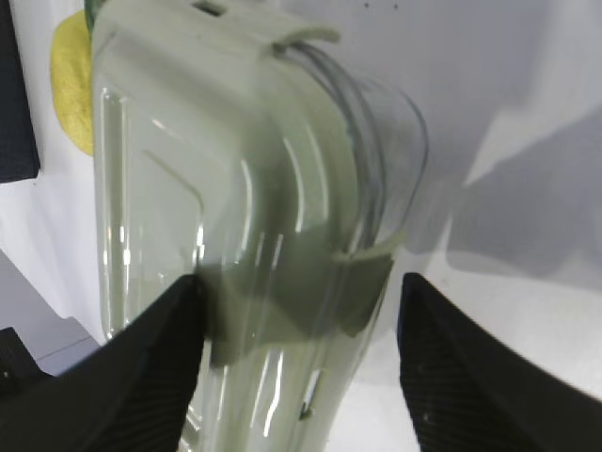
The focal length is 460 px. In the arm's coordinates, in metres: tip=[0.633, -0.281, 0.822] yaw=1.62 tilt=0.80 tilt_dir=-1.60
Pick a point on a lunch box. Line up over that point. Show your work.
Lunch box: pixel (227, 169)
Where the gripper would land: (298, 306)
Offset right in the picture ≈ -0.001 m
Offset up in the picture ≈ 0.040 m
Picture right, in the arm's axes = (cos(yaw), sin(yaw)) = (cos(1.62), sin(1.62)) = (-0.049, 0.999)
Picture up, in the arm's axes = (-sin(yaw), cos(yaw)) = (-0.999, -0.049)
Move = offset right × picture right + offset up × picture up = -0.001 × (-0.049, 0.999) + 0.040 × (-0.999, -0.049) = (-0.040, -0.003) m
Goal = tip + move = (0.633, -0.281) + (-0.040, -0.003) = (0.593, -0.284) m
Distance to move = √((-0.040)² + (-0.003)²) = 0.040 m
Lined up before moving (within 0.02 m)? 0.040 ≥ 0.02, so no
